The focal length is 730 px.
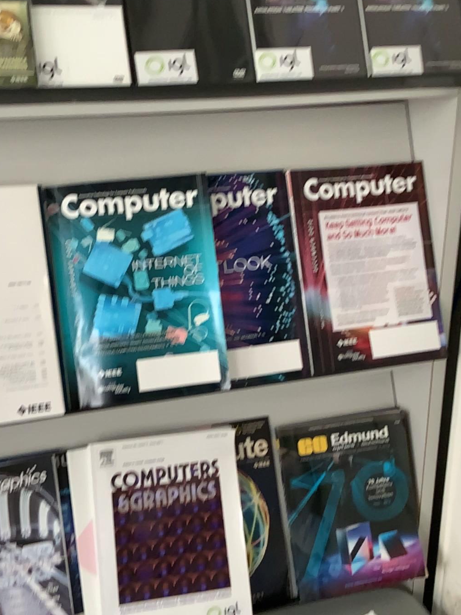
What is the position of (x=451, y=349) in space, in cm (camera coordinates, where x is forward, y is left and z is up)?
(108, -33, -6)

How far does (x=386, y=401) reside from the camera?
1.16 metres

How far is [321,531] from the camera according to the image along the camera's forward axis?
3.60 feet

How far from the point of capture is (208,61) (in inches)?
31.5

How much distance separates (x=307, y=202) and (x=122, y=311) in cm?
29

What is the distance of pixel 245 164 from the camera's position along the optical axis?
3.18ft

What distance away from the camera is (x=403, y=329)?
3.29ft

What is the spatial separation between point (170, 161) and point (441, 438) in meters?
0.63

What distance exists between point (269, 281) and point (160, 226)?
0.16 m

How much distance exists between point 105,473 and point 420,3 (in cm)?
73

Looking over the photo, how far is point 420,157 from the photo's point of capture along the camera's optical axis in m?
1.02

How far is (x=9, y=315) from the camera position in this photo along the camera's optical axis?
851mm

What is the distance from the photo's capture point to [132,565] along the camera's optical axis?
3.33 ft

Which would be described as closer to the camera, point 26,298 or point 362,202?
point 26,298

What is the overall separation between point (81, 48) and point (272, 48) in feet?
0.70

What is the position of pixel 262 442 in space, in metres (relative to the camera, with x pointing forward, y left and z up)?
(1.11, -0.05, -0.20)

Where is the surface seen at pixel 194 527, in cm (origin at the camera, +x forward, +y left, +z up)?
(104, 5, -31)

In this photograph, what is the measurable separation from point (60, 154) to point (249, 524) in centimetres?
60

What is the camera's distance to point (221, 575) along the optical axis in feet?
3.42
